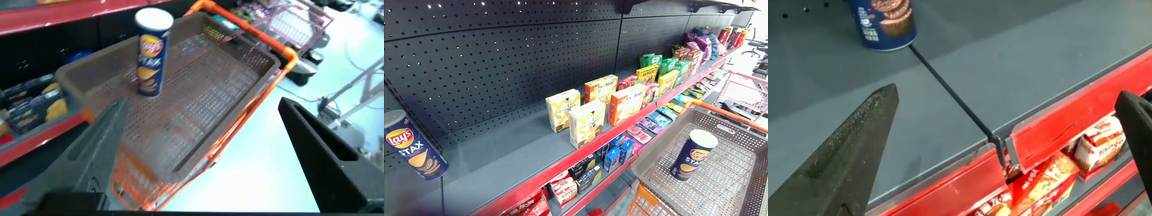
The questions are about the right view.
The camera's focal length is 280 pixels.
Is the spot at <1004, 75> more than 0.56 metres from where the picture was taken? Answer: no
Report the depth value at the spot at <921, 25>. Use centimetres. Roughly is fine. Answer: around 34 centimetres
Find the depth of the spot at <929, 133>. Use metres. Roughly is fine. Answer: around 0.22 metres
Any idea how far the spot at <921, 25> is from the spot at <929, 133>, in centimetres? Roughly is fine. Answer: around 16 centimetres
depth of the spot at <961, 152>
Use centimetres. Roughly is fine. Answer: around 21 centimetres
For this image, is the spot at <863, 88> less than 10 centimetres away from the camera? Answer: no
